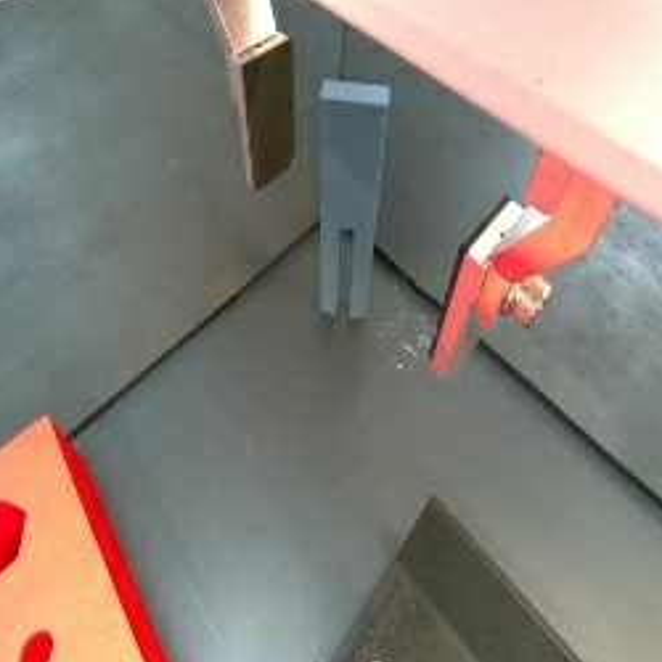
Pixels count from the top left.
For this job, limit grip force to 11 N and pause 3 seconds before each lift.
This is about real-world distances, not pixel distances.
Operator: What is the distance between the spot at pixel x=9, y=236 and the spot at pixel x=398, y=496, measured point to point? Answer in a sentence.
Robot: The spot at pixel x=9, y=236 and the spot at pixel x=398, y=496 sit about 0.295 m from each other.
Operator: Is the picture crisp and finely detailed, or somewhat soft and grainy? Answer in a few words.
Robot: Somewhat soft and grainy
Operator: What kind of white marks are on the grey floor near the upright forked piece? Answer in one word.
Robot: Specks
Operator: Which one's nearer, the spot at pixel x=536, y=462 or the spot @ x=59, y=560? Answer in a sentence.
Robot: Between the spot @ x=59, y=560 and the spot at pixel x=536, y=462, the nearer to the camera turns out to be the spot @ x=59, y=560.
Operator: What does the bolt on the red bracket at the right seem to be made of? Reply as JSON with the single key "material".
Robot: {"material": "metal"}
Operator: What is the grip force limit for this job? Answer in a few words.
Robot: 11 N
